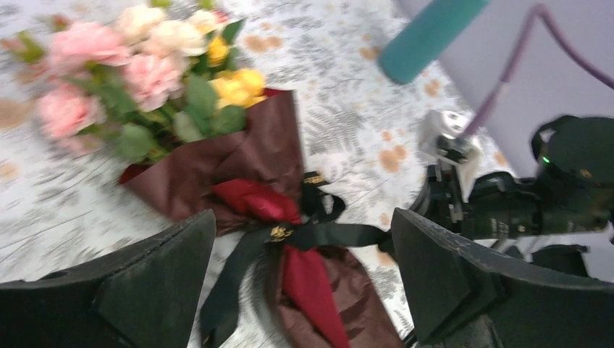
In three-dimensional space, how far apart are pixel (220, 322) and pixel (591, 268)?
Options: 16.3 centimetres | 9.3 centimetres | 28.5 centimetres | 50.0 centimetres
50.0 centimetres
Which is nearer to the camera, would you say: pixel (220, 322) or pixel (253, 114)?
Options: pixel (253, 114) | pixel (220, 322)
pixel (220, 322)
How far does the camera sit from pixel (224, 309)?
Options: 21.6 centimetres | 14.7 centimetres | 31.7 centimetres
31.7 centimetres
